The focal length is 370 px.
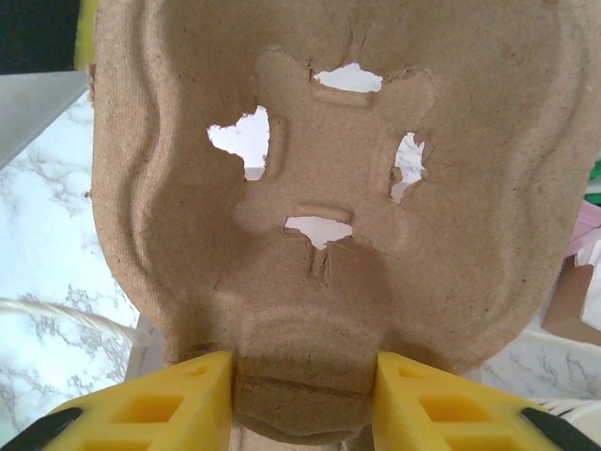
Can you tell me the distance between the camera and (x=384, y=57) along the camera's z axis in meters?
0.082

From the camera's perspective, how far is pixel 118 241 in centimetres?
7.9

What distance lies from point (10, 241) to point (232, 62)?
501 mm

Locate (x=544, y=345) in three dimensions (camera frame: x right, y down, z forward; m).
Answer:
(0.246, 0.118, 0.371)

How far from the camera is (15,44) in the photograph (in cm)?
8.0

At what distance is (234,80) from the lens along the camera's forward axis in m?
0.085

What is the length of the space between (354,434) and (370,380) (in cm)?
1.6

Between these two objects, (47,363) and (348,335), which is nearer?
(348,335)

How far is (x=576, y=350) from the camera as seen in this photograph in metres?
0.367

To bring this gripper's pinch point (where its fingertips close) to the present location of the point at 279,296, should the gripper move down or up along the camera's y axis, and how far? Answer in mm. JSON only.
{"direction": "up", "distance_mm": 19}

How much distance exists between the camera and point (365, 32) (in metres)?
0.078

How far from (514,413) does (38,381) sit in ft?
1.512

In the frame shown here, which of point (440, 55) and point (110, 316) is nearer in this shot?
point (440, 55)

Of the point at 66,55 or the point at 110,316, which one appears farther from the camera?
the point at 110,316

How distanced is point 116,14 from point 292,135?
0.145 ft

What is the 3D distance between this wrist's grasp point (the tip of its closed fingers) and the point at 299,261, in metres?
0.027

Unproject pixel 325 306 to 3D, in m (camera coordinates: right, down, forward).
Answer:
(0.006, 0.018, 0.086)

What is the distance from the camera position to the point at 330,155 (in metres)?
0.095

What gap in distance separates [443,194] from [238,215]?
5.2cm

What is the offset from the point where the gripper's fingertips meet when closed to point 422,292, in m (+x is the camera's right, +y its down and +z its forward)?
(0.030, -0.019, 0.000)

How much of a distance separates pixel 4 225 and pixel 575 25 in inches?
22.56

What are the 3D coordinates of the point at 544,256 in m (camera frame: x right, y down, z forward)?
(0.053, 0.006, 0.080)

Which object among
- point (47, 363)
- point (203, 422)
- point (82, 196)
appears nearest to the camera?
point (203, 422)

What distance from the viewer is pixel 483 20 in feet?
0.235

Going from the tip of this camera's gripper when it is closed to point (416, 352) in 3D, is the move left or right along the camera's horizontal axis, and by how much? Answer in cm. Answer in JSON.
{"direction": "right", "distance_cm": 2.8}

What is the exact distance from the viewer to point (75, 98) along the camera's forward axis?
53.6cm

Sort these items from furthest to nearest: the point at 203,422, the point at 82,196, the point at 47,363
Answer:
the point at 82,196 > the point at 47,363 > the point at 203,422
